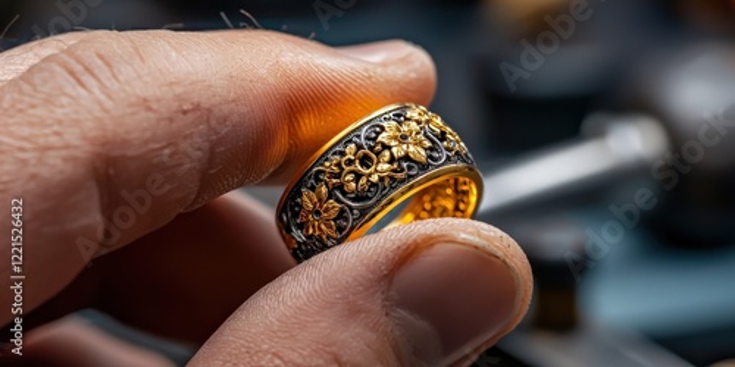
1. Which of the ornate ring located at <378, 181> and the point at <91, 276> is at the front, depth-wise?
ornate ring located at <378, 181>
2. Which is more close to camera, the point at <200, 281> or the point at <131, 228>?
point at <131, 228>
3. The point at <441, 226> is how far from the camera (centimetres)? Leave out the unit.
12.5
